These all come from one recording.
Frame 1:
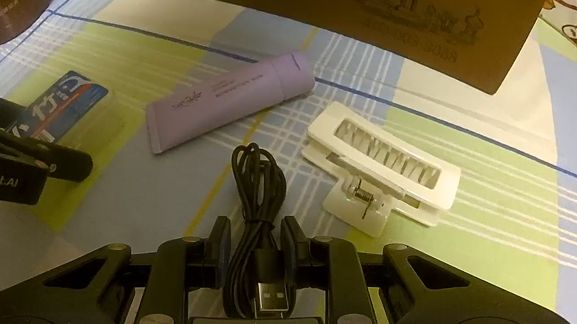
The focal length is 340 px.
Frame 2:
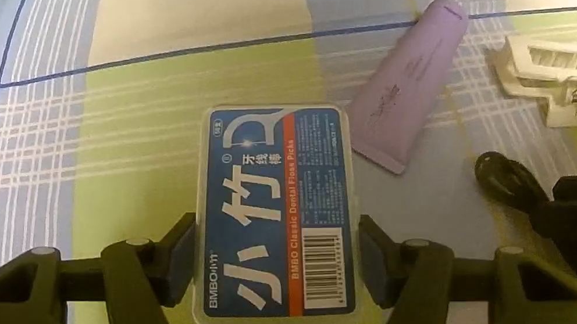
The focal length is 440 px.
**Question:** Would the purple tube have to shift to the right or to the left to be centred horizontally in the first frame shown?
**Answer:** right

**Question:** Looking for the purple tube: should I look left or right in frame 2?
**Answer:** right

